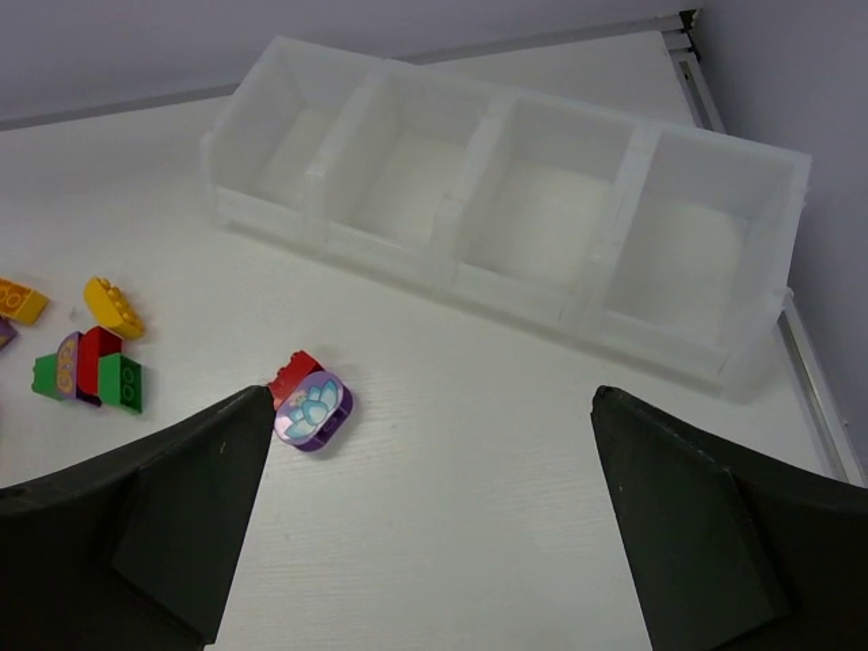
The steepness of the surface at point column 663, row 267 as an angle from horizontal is 0°.
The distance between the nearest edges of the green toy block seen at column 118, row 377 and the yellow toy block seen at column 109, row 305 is 2.6 cm.
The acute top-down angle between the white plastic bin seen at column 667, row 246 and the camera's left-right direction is 23°.
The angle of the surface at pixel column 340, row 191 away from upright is 0°.
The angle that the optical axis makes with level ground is 66°.
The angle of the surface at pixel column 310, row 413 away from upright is 88°.
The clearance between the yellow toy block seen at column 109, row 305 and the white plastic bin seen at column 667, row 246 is 11.1 cm.
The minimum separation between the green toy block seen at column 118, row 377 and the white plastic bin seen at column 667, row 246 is 14.7 cm.
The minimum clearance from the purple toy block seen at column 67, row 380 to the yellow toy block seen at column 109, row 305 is 1.7 cm.
